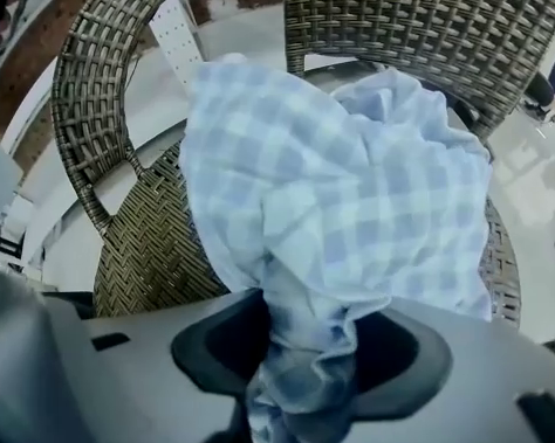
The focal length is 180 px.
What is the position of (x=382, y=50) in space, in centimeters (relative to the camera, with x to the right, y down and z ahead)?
(9.6, -17.0, 10.7)

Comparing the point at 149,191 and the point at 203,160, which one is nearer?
the point at 203,160

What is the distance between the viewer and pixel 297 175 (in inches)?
3.21

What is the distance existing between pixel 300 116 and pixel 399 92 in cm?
7.8

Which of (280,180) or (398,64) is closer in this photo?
(280,180)

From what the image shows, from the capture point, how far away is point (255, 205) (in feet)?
0.280

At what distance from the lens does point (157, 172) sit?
0.177 m

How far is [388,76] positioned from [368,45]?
76 millimetres

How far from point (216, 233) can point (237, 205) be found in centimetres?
2.0

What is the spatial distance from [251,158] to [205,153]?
0.088 feet

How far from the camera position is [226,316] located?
0.067m

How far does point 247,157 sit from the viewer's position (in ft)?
0.277

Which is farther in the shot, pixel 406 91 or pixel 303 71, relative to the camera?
pixel 303 71

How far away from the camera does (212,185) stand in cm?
9.0

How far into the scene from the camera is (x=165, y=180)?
171 mm

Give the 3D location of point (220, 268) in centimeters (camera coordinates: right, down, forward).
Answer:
(-3.1, 2.6, 9.6)

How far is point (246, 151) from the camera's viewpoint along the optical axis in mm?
84
